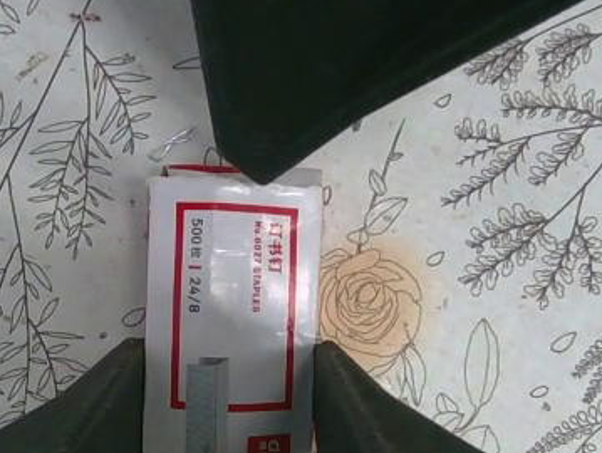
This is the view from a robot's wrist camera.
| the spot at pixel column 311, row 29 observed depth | 10.3 cm |
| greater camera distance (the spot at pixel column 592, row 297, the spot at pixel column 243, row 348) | the spot at pixel column 592, row 297 |
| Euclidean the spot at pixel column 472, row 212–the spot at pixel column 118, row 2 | 9.7 cm |
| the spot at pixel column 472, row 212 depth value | 15.9 cm |
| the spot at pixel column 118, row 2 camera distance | 15.3 cm |
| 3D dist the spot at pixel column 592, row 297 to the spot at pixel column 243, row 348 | 8.7 cm |
